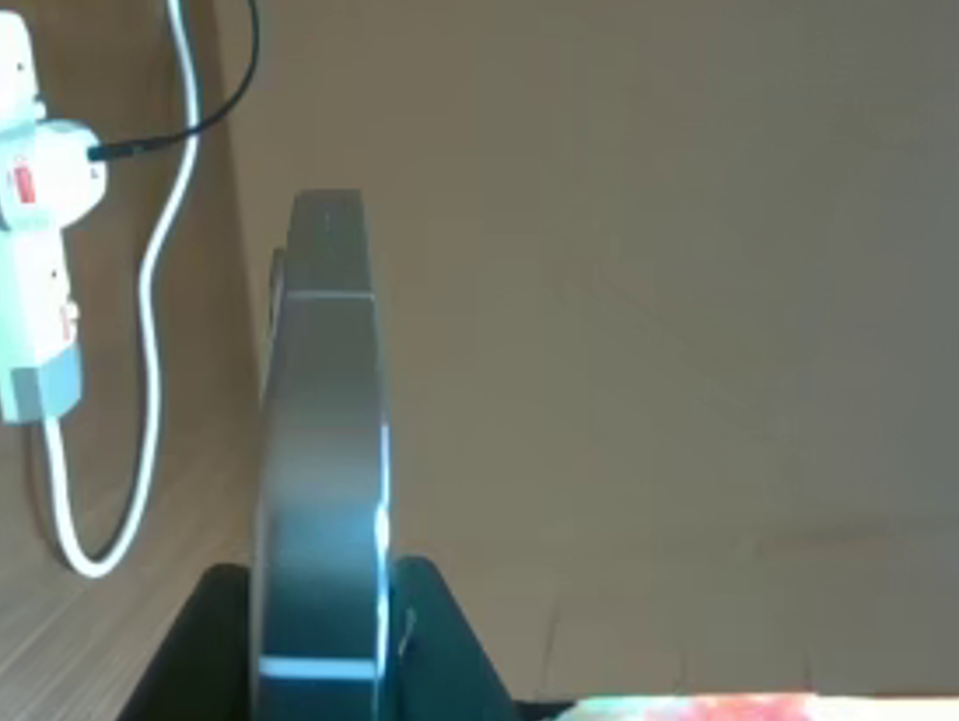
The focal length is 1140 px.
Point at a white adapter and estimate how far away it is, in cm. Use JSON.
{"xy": [29, 180], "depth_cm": 52.2}
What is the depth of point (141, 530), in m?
0.714
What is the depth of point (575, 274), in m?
0.905
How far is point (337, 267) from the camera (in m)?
0.097
